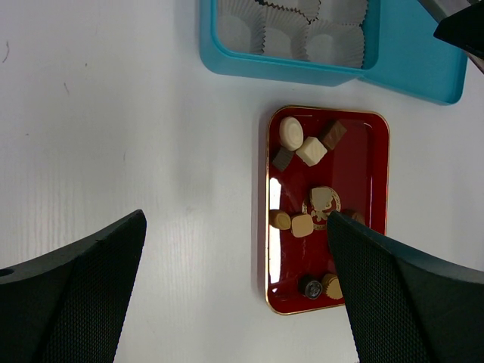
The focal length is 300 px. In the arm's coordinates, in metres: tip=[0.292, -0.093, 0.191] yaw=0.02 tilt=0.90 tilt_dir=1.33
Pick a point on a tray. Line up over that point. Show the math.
Tray: pixel (367, 173)
Going straight down, the gripper lands at: (187, 197)
Error right in the picture ≈ 0.230 m
Error up in the picture ≈ 0.026 m
Picture right, in the arm's axes = (cos(yaw), sin(yaw)) = (cos(0.02), sin(0.02)) = (1.000, 0.020)
Picture up, in the arm's axes = (-sin(yaw), cos(yaw)) = (-0.020, 1.000)
Move = error right × picture right + error up × picture up = 0.230 × (1.000, 0.020) + 0.026 × (-0.020, 1.000) = (0.229, 0.031) m
Target = tip + move = (0.292, -0.093) + (0.229, 0.031) = (0.521, -0.062) m
Length of the move = √(0.229² + 0.031²) = 0.231 m
Lined up already (within 0.02 m)? 0.231 ≥ 0.02, so no
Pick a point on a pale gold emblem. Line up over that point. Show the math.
Pale gold emblem: pixel (324, 203)
Going straight down, the gripper lands at: (187, 197)
Error right in the picture ≈ 0.158 m
Error up in the picture ≈ -0.010 m
Picture right, in the arm's axes = (cos(yaw), sin(yaw)) = (cos(0.02), sin(0.02)) = (1.000, 0.020)
Picture up, in the arm's axes = (-sin(yaw), cos(yaw)) = (-0.020, 1.000)
Move = error right × picture right + error up × picture up = 0.158 × (1.000, 0.020) + (-0.010) × (-0.020, 1.000) = (0.158, -0.007) m
Target = tip + move = (0.292, -0.093) + (0.158, -0.007) = (0.450, -0.100) m
Length of the move = √(0.158² + (-0.007)²) = 0.158 m
Lined up already (within 0.02 m)? 0.158 ≥ 0.02, so no
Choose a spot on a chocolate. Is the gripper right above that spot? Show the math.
Chocolate: pixel (311, 151)
Going straight down, the gripper lands at: (187, 197)
Error right in the picture ≈ 0.138 m
Error up in the picture ≈ 0.050 m
Picture right, in the arm's axes = (cos(yaw), sin(yaw)) = (cos(0.02), sin(0.02)) = (1.000, 0.020)
Picture up, in the arm's axes = (-sin(yaw), cos(yaw)) = (-0.020, 1.000)
Move = error right × picture right + error up × picture up = 0.138 × (1.000, 0.020) + 0.050 × (-0.020, 1.000) = (0.137, 0.053) m
Target = tip + move = (0.292, -0.093) + (0.137, 0.053) = (0.429, -0.040) m
Length of the move = √(0.137² + 0.053²) = 0.147 m
Lined up (within 0.02 m)? 0.147 ≥ 0.02, so no
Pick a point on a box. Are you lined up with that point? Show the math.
Box: pixel (280, 70)
Going straight down, the gripper lands at: (187, 197)
Error right in the picture ≈ 0.089 m
Error up in the picture ≈ 0.131 m
Picture right, in the arm's axes = (cos(yaw), sin(yaw)) = (cos(0.02), sin(0.02)) = (1.000, 0.020)
Picture up, in the arm's axes = (-sin(yaw), cos(yaw)) = (-0.020, 1.000)
Move = error right × picture right + error up × picture up = 0.089 × (1.000, 0.020) + 0.131 × (-0.020, 1.000) = (0.086, 0.133) m
Target = tip + move = (0.292, -0.093) + (0.086, 0.133) = (0.378, 0.040) m
Length of the move = √(0.086² + 0.133²) = 0.158 m
Lined up (within 0.02 m)? 0.158 ≥ 0.02, so no
